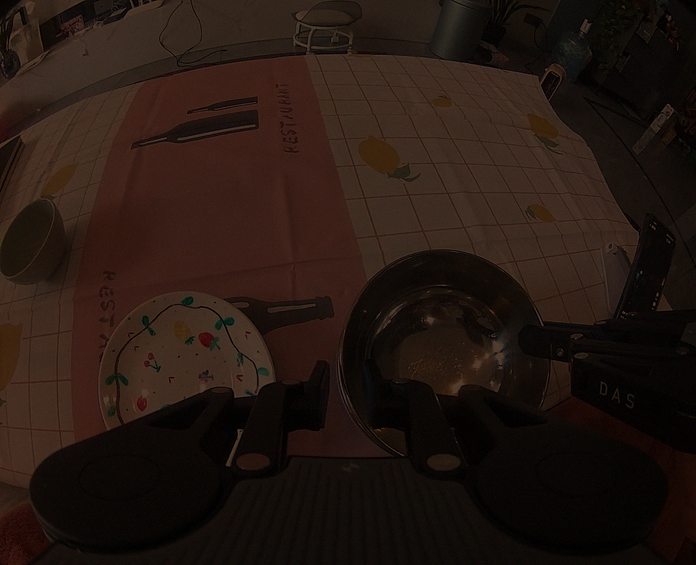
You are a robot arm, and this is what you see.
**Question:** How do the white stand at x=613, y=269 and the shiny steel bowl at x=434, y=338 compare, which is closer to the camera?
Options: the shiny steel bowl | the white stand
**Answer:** the shiny steel bowl

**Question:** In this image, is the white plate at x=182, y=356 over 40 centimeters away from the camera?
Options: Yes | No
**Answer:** No

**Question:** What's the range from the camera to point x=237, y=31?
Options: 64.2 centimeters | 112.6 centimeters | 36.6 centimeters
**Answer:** 112.6 centimeters

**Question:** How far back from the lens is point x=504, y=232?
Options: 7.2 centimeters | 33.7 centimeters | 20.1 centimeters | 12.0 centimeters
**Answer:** 33.7 centimeters

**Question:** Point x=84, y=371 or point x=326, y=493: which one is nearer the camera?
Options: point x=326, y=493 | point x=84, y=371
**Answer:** point x=326, y=493

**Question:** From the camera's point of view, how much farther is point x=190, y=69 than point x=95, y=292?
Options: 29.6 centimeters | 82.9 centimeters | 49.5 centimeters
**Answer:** 82.9 centimeters

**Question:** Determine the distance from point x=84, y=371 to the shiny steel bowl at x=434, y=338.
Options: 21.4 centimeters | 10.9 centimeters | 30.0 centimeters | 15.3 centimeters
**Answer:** 30.0 centimeters

